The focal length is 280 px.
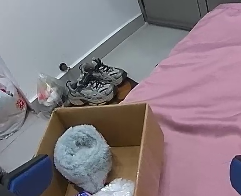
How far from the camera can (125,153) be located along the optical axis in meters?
0.439

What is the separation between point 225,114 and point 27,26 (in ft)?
3.767

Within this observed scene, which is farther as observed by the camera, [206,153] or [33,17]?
[33,17]

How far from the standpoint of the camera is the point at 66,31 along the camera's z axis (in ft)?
4.776

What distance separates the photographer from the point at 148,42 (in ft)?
5.332

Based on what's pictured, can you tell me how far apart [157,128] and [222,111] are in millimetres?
121

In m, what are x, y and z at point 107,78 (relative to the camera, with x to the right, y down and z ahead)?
(-0.063, -0.095, 1.327)

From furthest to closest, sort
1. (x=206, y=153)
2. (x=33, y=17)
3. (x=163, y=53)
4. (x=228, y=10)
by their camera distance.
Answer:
(x=163, y=53), (x=33, y=17), (x=228, y=10), (x=206, y=153)

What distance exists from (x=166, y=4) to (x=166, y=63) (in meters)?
1.137

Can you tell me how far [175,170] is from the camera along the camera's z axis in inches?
15.38

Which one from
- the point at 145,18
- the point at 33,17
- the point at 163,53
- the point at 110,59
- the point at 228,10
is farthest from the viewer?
the point at 145,18

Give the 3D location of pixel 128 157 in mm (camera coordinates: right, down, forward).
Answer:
(12, 94, 433)

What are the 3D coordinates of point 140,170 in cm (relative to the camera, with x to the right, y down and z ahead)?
(2.2, 8.2, 30.7)

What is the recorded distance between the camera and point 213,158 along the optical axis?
1.246 ft

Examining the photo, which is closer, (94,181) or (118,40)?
(94,181)

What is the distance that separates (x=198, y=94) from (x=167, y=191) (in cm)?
19.0

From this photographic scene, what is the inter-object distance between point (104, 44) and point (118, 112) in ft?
4.218

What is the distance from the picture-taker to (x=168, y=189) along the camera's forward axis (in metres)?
0.372

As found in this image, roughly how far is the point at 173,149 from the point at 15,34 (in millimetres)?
1110

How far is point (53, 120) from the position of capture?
42.2 centimetres

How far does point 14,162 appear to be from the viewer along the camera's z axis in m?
1.234

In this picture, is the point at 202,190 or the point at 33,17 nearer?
the point at 202,190

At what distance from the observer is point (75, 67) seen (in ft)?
4.958
